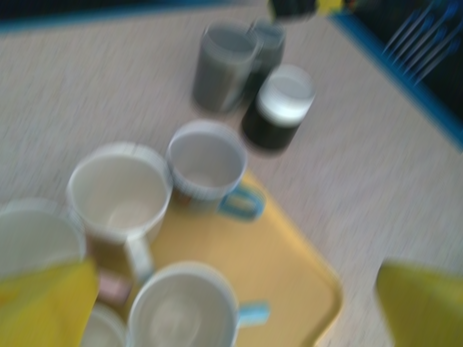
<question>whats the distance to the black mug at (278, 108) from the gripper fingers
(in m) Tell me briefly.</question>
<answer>Right now, the black mug at (278, 108) is 0.304 m from the gripper tips.</answer>
